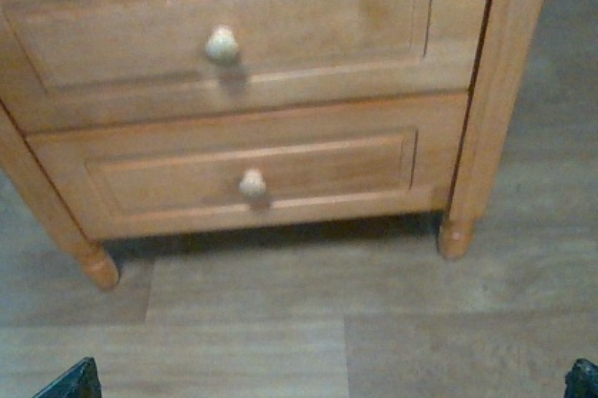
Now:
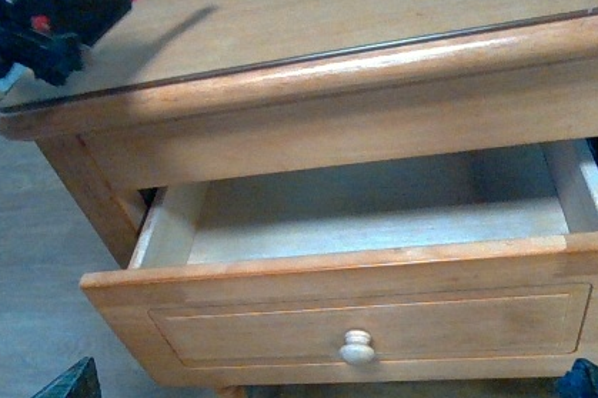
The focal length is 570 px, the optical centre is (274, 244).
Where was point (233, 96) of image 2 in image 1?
out of view
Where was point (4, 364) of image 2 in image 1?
out of view
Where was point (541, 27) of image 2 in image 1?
out of view
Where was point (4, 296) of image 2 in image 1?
out of view
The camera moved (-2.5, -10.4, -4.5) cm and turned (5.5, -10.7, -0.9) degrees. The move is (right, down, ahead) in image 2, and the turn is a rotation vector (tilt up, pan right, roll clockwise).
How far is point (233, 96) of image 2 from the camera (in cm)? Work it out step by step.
In image 1: out of view, so can't triangulate
Depth by eye ≈ 35.8 cm
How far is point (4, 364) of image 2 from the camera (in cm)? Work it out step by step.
In image 1: out of view, so can't triangulate
Depth by eye ≈ 90.1 cm
